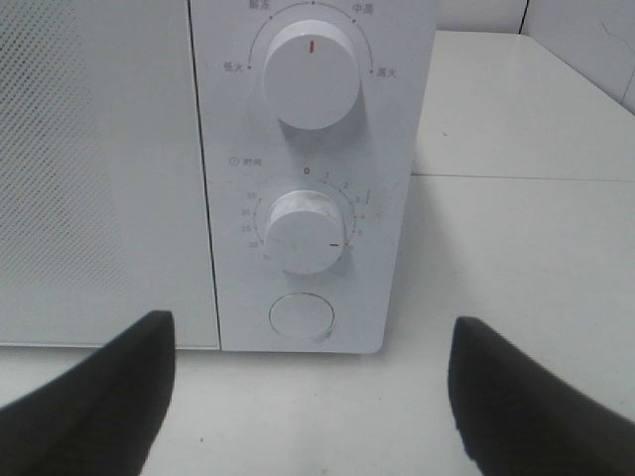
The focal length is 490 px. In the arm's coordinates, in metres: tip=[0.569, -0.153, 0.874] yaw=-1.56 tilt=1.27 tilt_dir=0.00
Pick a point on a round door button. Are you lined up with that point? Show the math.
Round door button: at (303, 316)
Where the gripper would land if lowered straight down: below the picture
Error right in the picture ≈ 0.000 m
Error up in the picture ≈ 0.105 m
Picture right, in the arm's axes = (cos(yaw), sin(yaw)) = (cos(-1.56), sin(-1.56)) = (0.011, -1.000)
Picture up, in the arm's axes = (-sin(yaw), cos(yaw)) = (1.000, 0.011)
Move = error right × picture right + error up × picture up = 0.000 × (0.011, -1.000) + 0.105 × (1.000, 0.011) = (0.105, 0.001) m
Goal = tip + move = (0.569, -0.153) + (0.105, 0.001) = (0.674, -0.152) m
Length of the move = √(0.105² + 0.001²) = 0.105 m
Lined up (within 0.02 m)? 0.105 ≥ 0.02, so no
